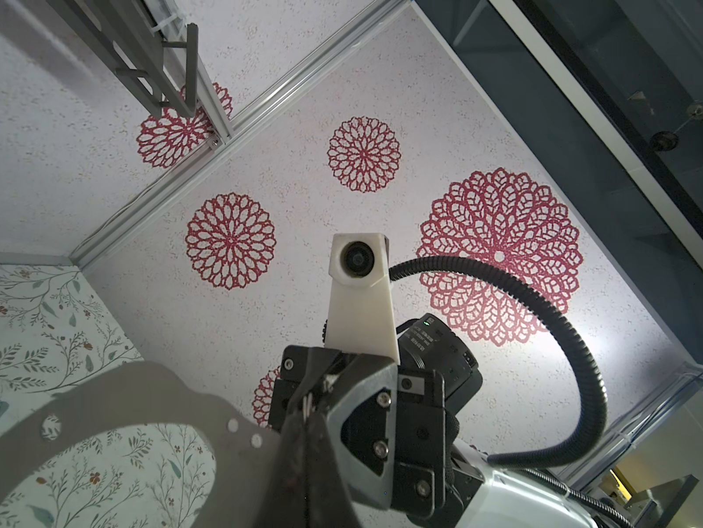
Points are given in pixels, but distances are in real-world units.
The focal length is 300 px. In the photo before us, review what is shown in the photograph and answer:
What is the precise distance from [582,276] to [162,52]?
3.014 feet

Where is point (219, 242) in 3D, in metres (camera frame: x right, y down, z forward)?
(-0.309, -0.047, 0.642)

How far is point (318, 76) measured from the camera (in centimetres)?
67.8

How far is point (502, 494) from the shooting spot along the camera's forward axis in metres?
0.302

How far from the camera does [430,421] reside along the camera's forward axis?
17.5 centimetres

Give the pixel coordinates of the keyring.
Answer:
(126,392)

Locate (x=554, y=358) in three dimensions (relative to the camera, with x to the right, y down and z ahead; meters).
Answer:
(0.452, 0.202, 0.761)

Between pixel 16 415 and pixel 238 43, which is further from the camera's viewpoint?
pixel 238 43

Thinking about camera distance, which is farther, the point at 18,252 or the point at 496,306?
the point at 496,306

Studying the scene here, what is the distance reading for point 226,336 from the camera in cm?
64.1

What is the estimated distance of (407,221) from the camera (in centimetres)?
71.3

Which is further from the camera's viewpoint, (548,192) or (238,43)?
(548,192)

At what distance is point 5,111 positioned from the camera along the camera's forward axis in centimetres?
28.0

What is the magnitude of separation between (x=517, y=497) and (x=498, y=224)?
0.551m

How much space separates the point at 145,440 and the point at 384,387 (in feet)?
1.598

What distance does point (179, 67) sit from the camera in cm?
34.8

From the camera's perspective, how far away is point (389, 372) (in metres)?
0.168

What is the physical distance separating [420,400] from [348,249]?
0.311 feet
